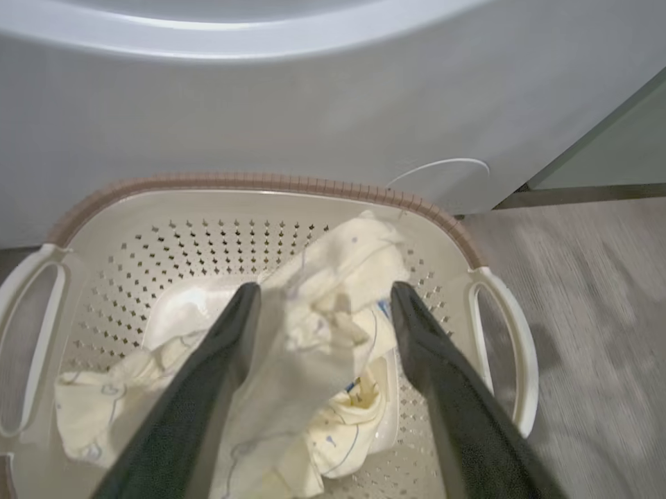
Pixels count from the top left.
<question>Find the basket. Give the pixel, then the depth in millimetres.</question>
<answer>x=260, y=182, 241 mm</answer>
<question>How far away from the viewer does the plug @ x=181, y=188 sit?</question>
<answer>plug not visible</answer>
